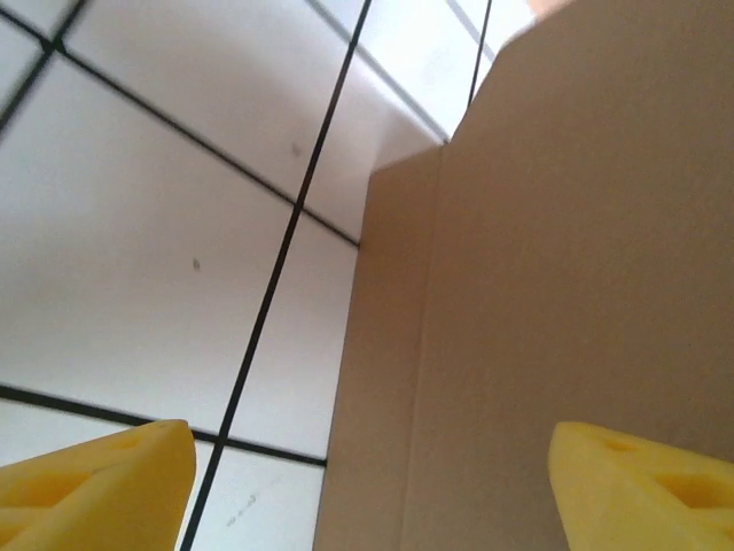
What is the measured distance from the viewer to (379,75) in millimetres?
246

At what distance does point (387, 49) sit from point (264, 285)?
15.7 centimetres

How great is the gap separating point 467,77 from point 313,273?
0.20m

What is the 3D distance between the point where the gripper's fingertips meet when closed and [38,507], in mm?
56

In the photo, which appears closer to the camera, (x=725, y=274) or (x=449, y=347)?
(x=725, y=274)

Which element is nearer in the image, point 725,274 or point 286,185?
point 725,274

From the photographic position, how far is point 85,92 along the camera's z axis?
145mm

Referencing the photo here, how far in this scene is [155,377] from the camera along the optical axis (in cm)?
15.1

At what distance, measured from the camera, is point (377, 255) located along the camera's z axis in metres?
0.21

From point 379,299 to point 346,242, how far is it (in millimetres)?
33

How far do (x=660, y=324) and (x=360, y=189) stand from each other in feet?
0.49

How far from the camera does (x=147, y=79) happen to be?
15.9 centimetres

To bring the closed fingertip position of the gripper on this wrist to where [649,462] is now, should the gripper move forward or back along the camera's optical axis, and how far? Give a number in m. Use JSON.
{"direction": "back", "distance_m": 0.021}

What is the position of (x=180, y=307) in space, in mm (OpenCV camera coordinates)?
(-65, 10, 160)

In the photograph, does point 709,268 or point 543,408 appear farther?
point 543,408

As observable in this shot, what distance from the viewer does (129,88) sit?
155 mm

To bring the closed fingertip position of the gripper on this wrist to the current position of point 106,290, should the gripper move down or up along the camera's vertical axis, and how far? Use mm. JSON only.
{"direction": "up", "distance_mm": 30}

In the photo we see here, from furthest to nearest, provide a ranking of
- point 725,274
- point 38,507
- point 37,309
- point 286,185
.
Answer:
point 286,185
point 37,309
point 725,274
point 38,507

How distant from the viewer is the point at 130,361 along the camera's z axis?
0.15 m

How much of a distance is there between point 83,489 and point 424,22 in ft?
0.98

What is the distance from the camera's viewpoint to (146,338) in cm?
15.0

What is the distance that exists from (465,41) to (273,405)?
0.898ft

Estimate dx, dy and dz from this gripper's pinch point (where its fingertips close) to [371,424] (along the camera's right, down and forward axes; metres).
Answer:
(0.001, 0.026, 0.093)

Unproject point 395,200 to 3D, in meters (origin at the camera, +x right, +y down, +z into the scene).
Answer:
(0.014, -0.037, 0.215)

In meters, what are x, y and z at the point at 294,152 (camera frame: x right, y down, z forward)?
(-0.031, -0.056, 0.201)

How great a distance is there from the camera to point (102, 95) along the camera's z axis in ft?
0.49

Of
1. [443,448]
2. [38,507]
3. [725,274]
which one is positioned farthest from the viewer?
[443,448]
